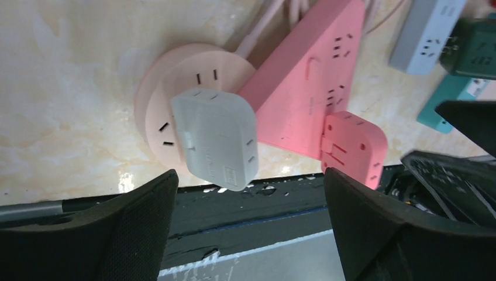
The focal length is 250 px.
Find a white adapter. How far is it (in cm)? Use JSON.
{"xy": [433, 17], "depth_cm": 24.4}
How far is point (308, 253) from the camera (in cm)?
43.5
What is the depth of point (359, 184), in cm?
11.5
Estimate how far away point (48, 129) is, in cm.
18.0
